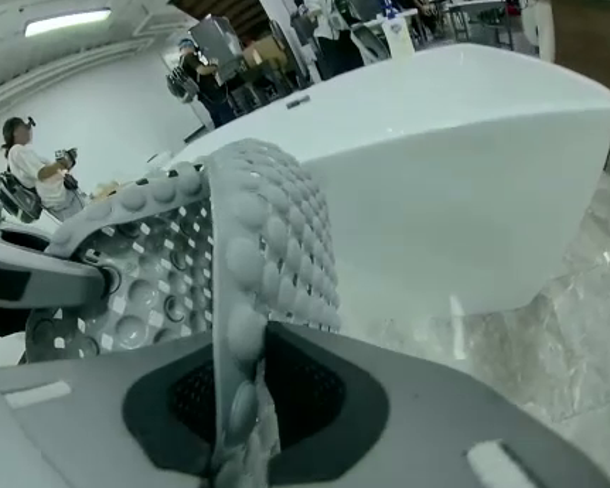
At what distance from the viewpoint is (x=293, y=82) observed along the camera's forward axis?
2.757m

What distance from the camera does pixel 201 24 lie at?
78.56 inches

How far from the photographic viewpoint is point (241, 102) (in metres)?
2.778

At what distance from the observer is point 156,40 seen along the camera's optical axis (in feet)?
8.424

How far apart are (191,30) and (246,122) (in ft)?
10.581

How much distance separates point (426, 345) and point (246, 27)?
526.6 cm

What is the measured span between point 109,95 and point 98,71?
0.507m

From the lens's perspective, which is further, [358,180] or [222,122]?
[222,122]

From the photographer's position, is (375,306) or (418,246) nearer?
(418,246)

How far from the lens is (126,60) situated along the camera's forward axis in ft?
7.192

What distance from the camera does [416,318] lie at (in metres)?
0.624

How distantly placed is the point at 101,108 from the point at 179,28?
2.498 m

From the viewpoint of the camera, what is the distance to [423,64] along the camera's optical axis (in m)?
0.585

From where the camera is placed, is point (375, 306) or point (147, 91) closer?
point (375, 306)

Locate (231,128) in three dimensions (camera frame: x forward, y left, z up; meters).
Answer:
(0.932, 0.356, 0.581)

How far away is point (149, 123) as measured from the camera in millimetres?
2855

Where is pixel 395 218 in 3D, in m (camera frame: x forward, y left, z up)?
(0.359, -0.155, 0.041)

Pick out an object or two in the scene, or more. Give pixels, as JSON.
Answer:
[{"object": "bumpy mat", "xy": [261, 241]}]
